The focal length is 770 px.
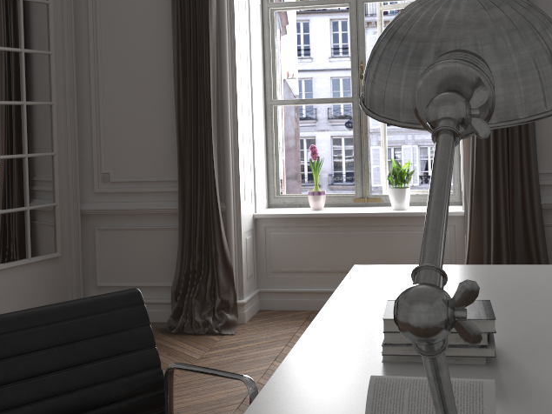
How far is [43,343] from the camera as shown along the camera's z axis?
1.75m

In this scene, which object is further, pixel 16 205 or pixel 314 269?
pixel 314 269

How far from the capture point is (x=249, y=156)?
17.7 ft

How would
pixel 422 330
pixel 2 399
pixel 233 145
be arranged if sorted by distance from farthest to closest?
pixel 233 145 → pixel 2 399 → pixel 422 330

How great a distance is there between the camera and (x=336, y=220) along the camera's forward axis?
17.8 ft

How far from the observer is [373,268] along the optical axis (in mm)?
2981

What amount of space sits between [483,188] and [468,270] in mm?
1943

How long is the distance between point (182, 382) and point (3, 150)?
73.3 inches

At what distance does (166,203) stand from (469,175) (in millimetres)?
2045

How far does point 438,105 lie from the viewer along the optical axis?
0.57 metres

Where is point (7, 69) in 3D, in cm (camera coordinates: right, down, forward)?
(-166, -86, 483)

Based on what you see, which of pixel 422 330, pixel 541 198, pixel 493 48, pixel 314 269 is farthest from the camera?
pixel 314 269

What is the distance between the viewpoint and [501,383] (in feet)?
5.38

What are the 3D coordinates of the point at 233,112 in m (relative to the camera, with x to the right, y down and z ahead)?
(-0.28, -0.63, 5.14)

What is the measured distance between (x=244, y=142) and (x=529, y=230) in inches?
77.7

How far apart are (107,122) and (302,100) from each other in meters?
1.41

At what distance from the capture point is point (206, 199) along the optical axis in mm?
5136

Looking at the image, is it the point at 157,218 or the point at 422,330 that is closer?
the point at 422,330

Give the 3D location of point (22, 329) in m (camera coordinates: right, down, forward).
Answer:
(-0.54, 0.26, 1.74)

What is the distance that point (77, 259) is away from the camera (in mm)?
5407

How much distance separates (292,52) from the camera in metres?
8.48

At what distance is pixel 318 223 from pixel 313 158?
1.57 ft

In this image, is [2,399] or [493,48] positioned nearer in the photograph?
[493,48]
